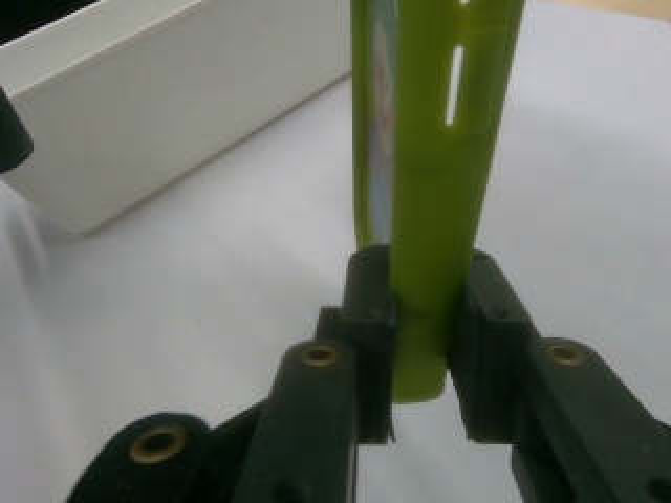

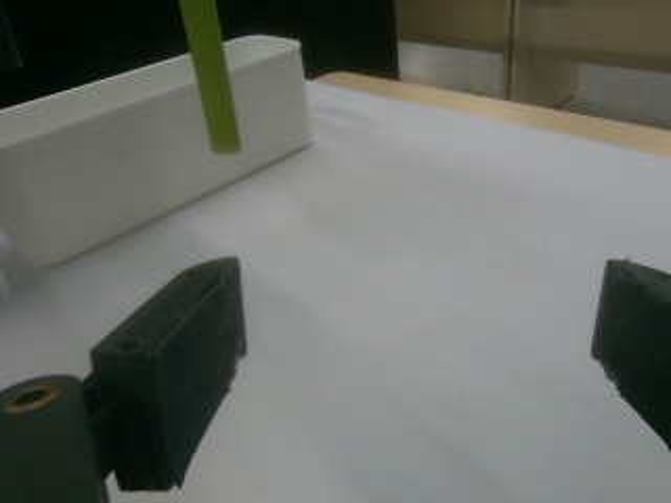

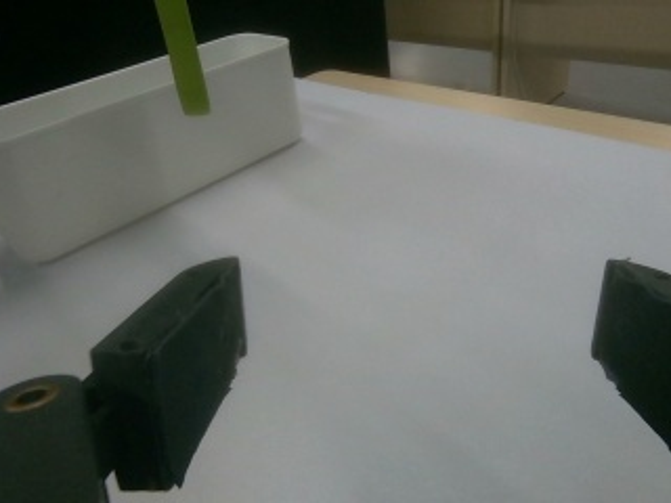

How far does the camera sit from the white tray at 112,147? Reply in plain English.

About 35.9cm.

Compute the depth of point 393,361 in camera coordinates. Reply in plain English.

About 23.2cm.

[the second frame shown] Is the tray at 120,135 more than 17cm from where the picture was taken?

yes

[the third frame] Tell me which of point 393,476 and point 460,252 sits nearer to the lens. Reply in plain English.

Point 393,476 is nearer.

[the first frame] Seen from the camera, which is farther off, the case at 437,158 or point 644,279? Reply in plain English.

Point 644,279 is farther.

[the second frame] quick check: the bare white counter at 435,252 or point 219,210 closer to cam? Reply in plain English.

The bare white counter at 435,252, by the look of it.

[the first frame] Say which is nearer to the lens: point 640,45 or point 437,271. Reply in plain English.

Closer: point 437,271

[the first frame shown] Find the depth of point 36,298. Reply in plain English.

The depth is 29.4cm.

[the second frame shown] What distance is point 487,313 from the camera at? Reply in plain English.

Point 487,313 sits about 24.8cm away.

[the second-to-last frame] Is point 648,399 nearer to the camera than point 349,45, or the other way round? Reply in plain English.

It looks like point 648,399 is nearer.

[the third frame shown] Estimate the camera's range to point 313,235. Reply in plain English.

Estimated at 33.4cm.

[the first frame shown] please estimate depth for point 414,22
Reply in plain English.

I'd say 6.0cm.

